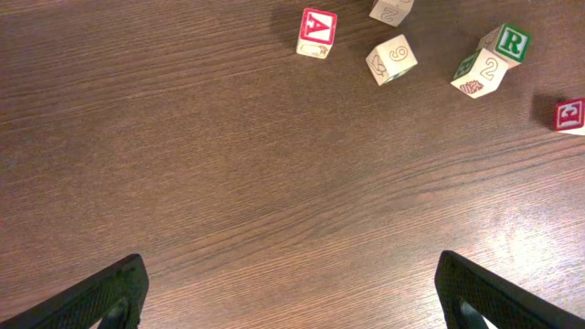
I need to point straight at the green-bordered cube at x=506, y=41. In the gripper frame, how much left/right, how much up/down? 20.0 cm to the right and 5.5 cm up.
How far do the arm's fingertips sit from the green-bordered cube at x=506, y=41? About 30.8 cm.
